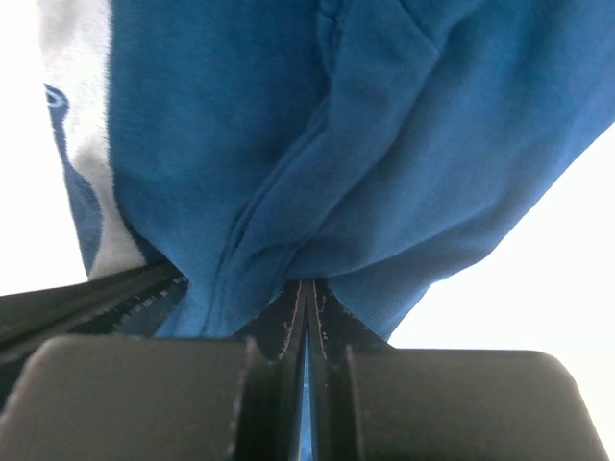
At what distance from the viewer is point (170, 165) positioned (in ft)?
0.452

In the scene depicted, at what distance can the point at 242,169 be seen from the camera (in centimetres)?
13.8

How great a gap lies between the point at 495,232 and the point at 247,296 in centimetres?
10.5

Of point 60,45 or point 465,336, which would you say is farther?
point 465,336

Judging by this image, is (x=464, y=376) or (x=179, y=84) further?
(x=179, y=84)

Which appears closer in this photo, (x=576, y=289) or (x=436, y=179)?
(x=436, y=179)

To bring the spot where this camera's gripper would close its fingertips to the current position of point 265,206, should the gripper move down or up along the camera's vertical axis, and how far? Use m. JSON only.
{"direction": "up", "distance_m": 0.026}

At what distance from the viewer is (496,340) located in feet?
0.673

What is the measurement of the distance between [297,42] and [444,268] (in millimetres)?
105

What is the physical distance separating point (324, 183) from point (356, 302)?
0.050 metres

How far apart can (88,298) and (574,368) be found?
256 millimetres

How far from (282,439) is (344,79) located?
0.103m

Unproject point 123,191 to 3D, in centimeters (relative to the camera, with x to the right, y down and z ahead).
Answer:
(-7.4, -1.5, 14.6)

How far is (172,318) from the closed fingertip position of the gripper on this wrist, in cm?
6.6

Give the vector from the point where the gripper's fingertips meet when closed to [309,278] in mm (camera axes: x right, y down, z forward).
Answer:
(1, -2, -23)

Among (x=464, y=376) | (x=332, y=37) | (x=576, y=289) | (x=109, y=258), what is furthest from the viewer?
(x=576, y=289)

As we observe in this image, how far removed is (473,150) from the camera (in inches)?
5.47

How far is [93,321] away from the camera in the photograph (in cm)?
12.0

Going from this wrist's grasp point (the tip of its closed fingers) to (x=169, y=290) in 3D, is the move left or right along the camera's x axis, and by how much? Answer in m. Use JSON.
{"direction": "left", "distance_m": 0.059}

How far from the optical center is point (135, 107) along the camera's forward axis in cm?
13.0

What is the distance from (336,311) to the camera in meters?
0.095

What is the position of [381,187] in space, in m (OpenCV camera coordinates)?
(0.026, -0.016, 0.139)

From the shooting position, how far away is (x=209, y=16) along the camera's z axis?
0.107 meters

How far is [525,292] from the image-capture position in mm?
187

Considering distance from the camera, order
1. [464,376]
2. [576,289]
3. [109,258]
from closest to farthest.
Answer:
1. [464,376]
2. [109,258]
3. [576,289]

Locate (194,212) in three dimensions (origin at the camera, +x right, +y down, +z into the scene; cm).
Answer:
(-4.4, -0.7, 14.3)

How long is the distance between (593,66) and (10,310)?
18.9 cm
